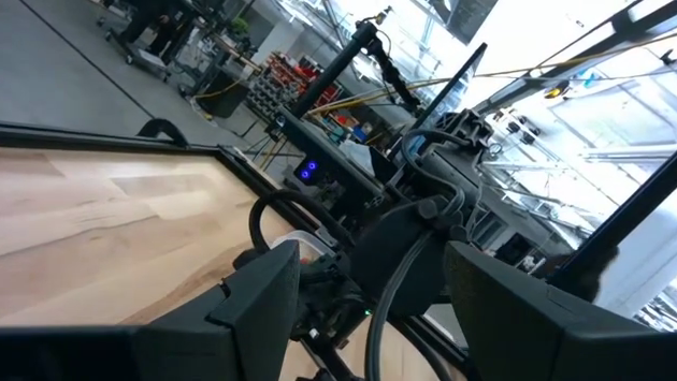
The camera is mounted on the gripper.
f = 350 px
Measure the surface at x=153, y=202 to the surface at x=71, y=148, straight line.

Straight line: 11.5 centimetres.

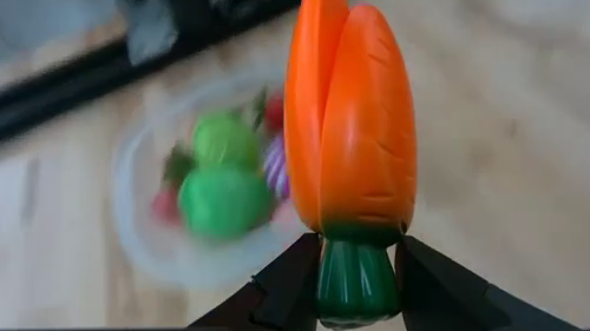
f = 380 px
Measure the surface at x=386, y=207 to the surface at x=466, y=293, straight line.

Straight line: 2.8 centimetres.

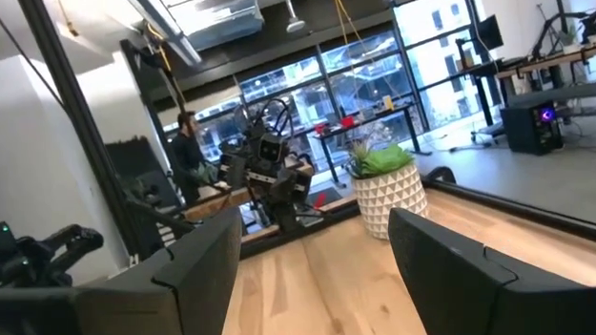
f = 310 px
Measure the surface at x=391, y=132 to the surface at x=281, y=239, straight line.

Straight line: 406.5 centimetres.

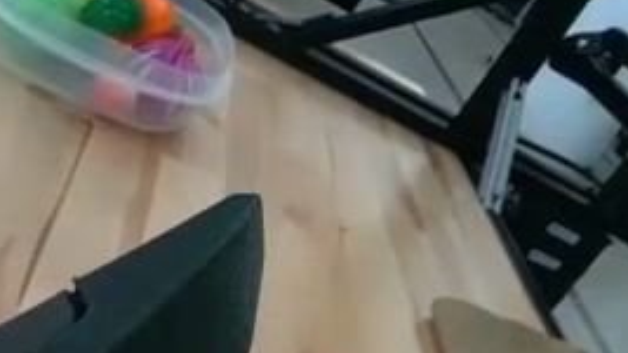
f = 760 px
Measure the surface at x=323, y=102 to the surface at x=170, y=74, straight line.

Straight line: 27.2 centimetres.

